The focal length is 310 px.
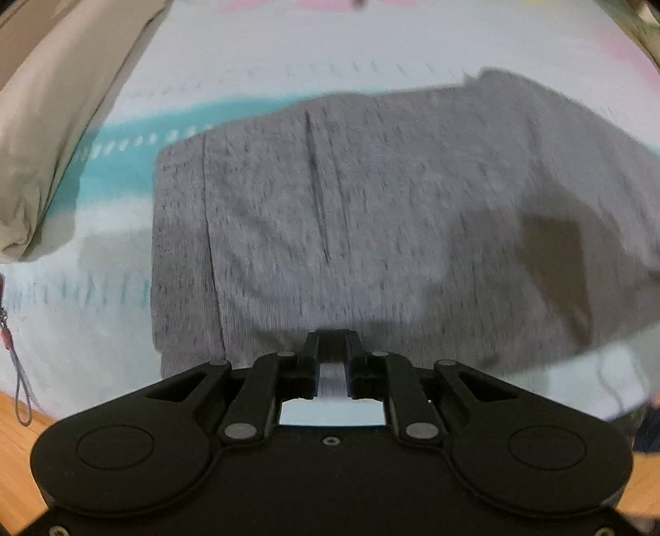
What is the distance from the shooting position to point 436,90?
0.679 feet

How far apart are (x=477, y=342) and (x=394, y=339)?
0.052 meters

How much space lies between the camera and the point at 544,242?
18.0cm

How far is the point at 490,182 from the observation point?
7.39 inches

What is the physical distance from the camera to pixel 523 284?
0.174m

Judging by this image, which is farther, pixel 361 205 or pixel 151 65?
pixel 151 65

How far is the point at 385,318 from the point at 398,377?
80 millimetres

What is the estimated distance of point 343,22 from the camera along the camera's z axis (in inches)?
9.94

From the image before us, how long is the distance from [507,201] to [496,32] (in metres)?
0.270

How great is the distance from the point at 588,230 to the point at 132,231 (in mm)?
346

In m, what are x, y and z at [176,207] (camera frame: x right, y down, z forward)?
(-0.103, -0.041, 0.175)

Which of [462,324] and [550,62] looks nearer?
[462,324]

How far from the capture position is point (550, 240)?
0.591ft

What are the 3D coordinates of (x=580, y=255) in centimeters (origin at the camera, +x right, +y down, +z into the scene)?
(17.6, -1.3, 17.7)

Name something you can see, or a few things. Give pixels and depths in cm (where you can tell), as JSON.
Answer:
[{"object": "beige pillow", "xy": [50, 124]}, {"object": "pale printed bedsheet", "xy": [289, 54], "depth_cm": 23.7}, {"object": "grey pants", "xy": [371, 215], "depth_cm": 17.8}]

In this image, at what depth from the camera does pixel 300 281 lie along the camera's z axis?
0.549 ft

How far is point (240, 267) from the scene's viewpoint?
6.52 inches
